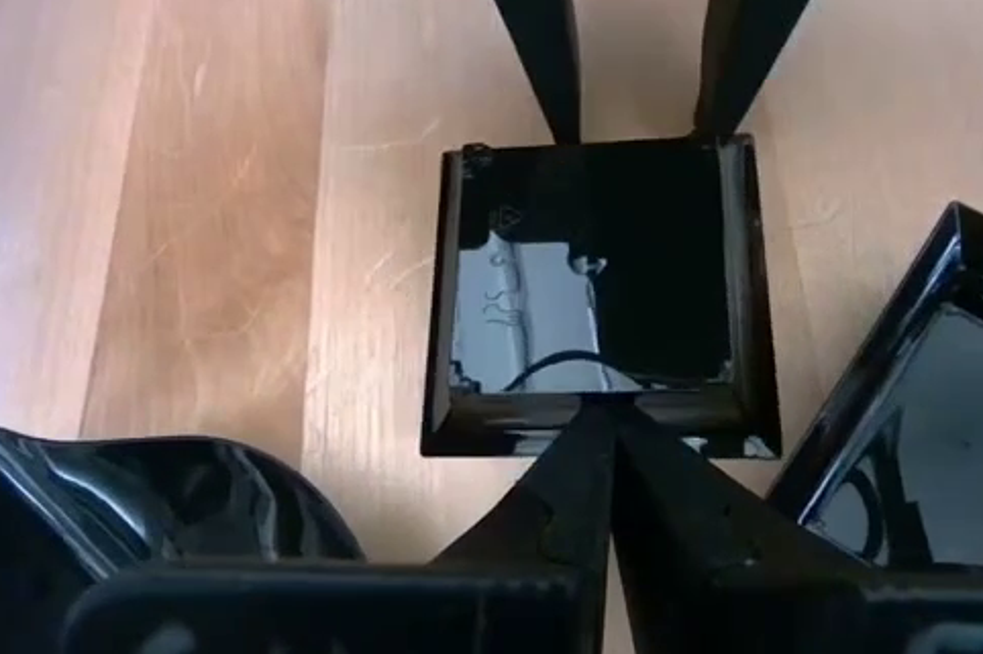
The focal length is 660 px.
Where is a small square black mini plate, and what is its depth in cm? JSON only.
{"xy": [602, 286], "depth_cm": 11.4}
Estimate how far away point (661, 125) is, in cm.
13.4
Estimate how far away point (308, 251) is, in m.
0.136
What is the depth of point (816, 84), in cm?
13.1
